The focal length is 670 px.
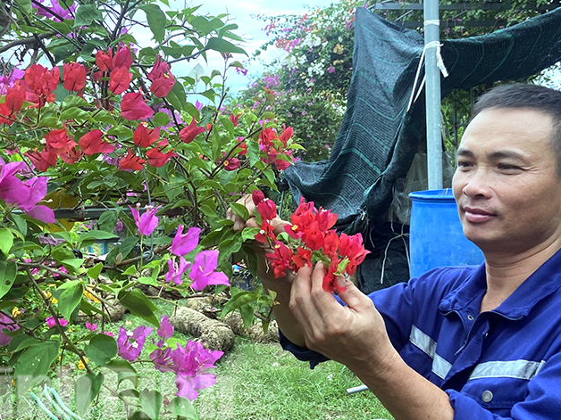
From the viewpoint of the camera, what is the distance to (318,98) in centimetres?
755

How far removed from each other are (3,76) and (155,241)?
0.43 m

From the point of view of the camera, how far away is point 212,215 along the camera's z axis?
1.03 metres

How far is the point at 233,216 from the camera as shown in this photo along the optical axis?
1.05 m

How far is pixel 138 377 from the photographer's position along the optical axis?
0.80 meters

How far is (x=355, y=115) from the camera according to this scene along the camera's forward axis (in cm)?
486

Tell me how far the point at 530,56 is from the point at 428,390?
12.8ft

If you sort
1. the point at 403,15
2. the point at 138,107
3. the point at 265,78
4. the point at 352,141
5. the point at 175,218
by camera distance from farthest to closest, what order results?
the point at 265,78 → the point at 403,15 → the point at 352,141 → the point at 175,218 → the point at 138,107

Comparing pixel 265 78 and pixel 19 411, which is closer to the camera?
pixel 19 411

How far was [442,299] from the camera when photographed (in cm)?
140

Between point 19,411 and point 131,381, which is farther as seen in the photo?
point 19,411

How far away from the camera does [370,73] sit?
4766 mm

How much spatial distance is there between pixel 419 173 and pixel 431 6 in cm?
180

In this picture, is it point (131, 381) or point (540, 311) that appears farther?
point (540, 311)

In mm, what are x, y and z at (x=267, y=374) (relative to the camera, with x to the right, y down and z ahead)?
(-83, 1049, 4223)

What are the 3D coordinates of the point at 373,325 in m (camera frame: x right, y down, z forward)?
(0.14, 0.18, 1.01)

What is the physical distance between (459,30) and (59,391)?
4.54 m

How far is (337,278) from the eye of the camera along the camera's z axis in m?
1.02

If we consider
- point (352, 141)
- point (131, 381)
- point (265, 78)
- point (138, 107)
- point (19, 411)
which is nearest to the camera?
point (131, 381)

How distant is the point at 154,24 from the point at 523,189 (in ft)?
2.31

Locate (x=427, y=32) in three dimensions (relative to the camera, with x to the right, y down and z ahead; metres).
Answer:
(0.78, -0.94, 3.55)

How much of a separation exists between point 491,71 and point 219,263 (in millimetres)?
3926

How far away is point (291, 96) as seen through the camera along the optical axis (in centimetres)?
751
